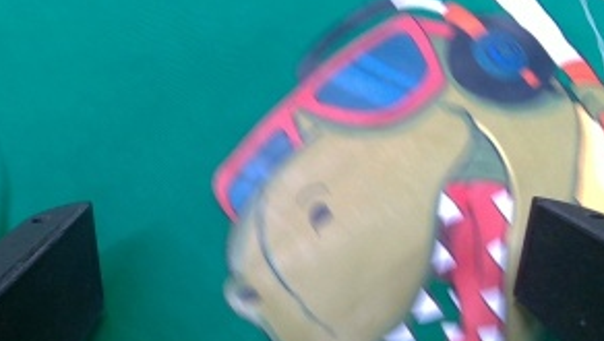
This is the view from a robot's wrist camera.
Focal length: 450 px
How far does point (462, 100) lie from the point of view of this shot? 123 mm
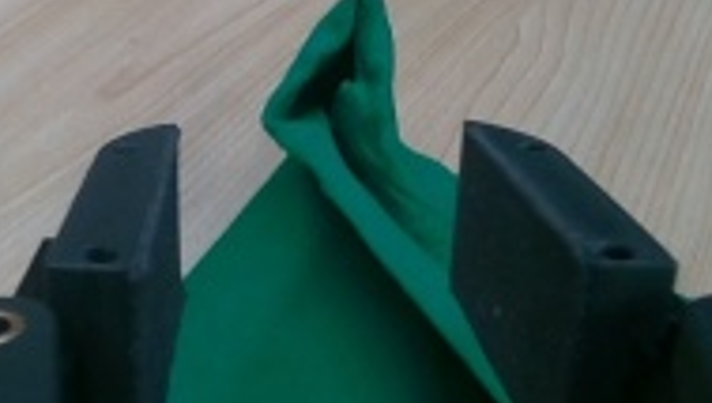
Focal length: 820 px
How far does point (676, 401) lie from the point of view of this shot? 76 mm
